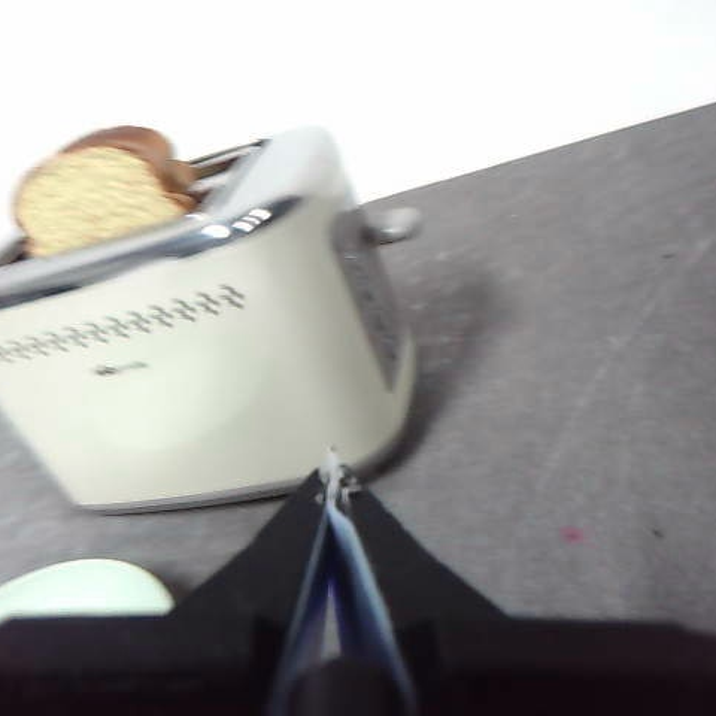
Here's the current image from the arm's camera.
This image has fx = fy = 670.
**I want to know the distance between the gripper fingertips and the lever knob at 388,225.**
11 inches

